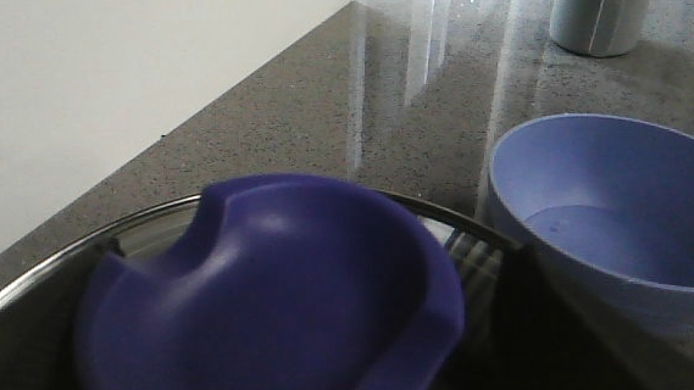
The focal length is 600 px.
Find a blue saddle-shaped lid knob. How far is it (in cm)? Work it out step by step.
Pixel: (300, 308)
Endpoints: (82, 302), (462, 302)
Span in pixels = 462 − 82 = 380 px
Physical span ≈ 5.8 cm
Distance from the camera = focal length × physical span ÷ span in pixels = 600 × 5.8 ÷ 380 = 9.2 cm
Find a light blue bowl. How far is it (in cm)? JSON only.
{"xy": [604, 191], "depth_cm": 39.5}
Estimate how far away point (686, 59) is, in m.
0.61
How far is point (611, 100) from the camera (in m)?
0.55
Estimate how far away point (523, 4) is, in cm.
74.7
